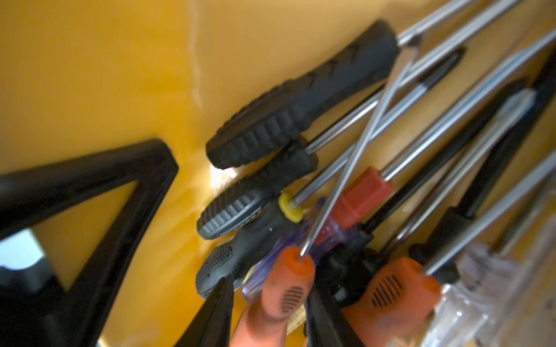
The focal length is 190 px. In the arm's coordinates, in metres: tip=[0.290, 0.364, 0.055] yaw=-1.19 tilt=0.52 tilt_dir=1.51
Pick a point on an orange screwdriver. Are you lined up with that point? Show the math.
Orange screwdriver: at (285, 288)
Spot straight below the gripper: (271, 286)
Gap right in the picture ≈ 0.012 m
Gap up in the picture ≈ 0.013 m
Picture right, in the arm's axes = (cos(yaw), sin(yaw)) = (cos(-1.19), sin(-1.19)) = (0.372, -0.928)
Picture up, in the arm's axes = (-sin(yaw), cos(yaw)) = (0.928, 0.372)
Move = gap right · picture right + gap up · picture up = 0.012 · (0.372, -0.928) + 0.013 · (0.928, 0.372) = (0.017, -0.006) m
New position = tip + move = (0.290, 0.364) + (0.017, -0.006) = (0.307, 0.358) m
Length of the move = √(0.017² + (-0.006)²) = 0.018 m
Lined up (within 0.02 m)? 0.018 < 0.02, so yes
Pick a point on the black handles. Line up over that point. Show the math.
Black handles: at (300, 99)
Spot straight below the gripper: (271, 286)
Gap right in the picture ≈ 0.012 m
Gap up in the picture ≈ 0.080 m
Picture right, in the arm's axes = (cos(yaw), sin(yaw)) = (cos(-1.19), sin(-1.19)) = (0.372, -0.928)
Picture up, in the arm's axes = (-sin(yaw), cos(yaw)) = (0.928, 0.372)
Move = gap right · picture right + gap up · picture up = 0.012 · (0.372, -0.928) + 0.080 · (0.928, 0.372) = (0.079, 0.019) m
New position = tip + move = (0.290, 0.364) + (0.079, 0.019) = (0.369, 0.383) m
Length of the move = √(0.079² + 0.019²) = 0.081 m
Lined up before moving (within 0.02 m)? 0.081 ≥ 0.02, so no
